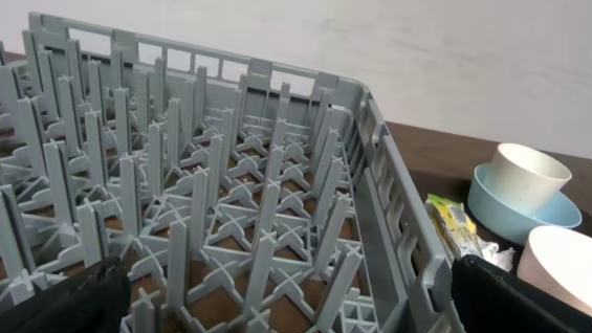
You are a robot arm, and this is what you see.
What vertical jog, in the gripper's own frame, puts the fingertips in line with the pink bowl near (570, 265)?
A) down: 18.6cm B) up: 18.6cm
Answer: A) down: 18.6cm
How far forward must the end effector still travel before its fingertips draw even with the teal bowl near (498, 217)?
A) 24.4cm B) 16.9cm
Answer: A) 24.4cm
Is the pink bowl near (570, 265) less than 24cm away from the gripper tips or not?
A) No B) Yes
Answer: A) No
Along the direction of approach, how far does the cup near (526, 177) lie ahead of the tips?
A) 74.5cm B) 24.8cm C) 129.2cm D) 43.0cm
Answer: B) 24.8cm
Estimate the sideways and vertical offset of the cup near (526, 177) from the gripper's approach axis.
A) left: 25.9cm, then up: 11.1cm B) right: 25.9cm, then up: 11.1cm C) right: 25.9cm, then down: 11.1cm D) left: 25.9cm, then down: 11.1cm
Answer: C) right: 25.9cm, then down: 11.1cm
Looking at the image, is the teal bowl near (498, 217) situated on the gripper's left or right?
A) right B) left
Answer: A) right
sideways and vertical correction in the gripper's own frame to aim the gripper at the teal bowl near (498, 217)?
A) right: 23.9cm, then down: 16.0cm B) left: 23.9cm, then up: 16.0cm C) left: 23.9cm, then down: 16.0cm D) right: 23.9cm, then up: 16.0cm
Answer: A) right: 23.9cm, then down: 16.0cm
